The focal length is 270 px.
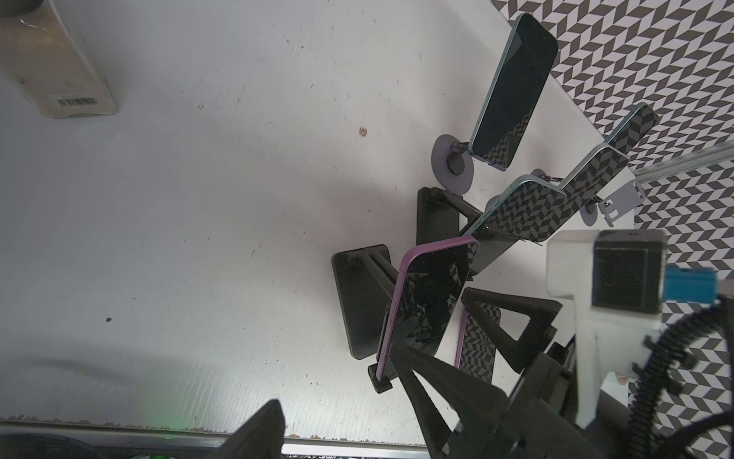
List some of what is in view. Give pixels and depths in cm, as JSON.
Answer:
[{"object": "teal-edged phone", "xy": [524, 211], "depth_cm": 26.0}, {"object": "black phone stand", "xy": [359, 303], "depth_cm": 31.1}]

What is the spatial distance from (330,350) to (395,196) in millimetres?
195

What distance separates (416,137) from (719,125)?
2.576 feet

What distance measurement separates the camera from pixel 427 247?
186mm

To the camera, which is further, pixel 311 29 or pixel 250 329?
pixel 311 29

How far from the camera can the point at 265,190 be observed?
298 mm

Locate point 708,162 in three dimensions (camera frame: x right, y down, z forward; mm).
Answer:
(883, -171, 622)

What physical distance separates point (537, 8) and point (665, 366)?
65.3 centimetres

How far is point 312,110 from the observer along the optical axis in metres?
0.34

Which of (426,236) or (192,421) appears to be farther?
(426,236)

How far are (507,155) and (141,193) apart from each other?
1.285 ft

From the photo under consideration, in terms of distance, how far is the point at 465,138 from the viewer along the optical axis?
0.44 meters

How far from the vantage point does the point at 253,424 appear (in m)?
0.08

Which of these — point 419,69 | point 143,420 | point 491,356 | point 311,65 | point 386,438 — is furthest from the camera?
point 419,69

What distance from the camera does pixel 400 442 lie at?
1.003 feet

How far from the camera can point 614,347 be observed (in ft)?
0.39

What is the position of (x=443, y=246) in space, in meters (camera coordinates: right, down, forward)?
(0.057, 0.012, 0.192)

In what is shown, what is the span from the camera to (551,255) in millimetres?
132
